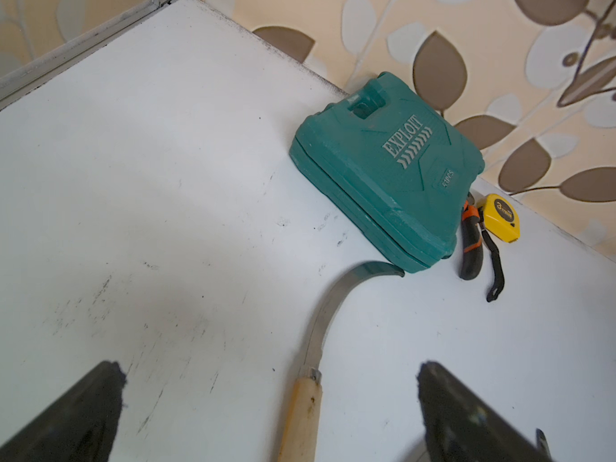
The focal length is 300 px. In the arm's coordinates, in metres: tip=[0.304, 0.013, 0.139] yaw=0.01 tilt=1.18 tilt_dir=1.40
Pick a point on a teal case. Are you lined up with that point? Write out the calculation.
Teal case: at (396, 167)
Spot straight below the gripper: (187, 419)
Gap right in the picture ≈ 0.174 m
Gap up in the picture ≈ 0.212 m
Picture right, in the arm's axes = (cos(yaw), sin(yaw)) = (cos(0.01), sin(0.01)) = (1.000, 0.010)
Picture up, in the arm's axes = (-sin(yaw), cos(yaw)) = (-0.010, 1.000)
Move = gap right × picture right + gap up × picture up = 0.174 × (1.000, 0.010) + 0.212 × (-0.010, 1.000) = (0.172, 0.214) m
Target = tip + move = (0.304, 0.013) + (0.172, 0.214) = (0.476, 0.227) m
Length of the move = √(0.172² + 0.214²) = 0.275 m
Lined up (within 0.02 m)? 0.275 ≥ 0.02, so no
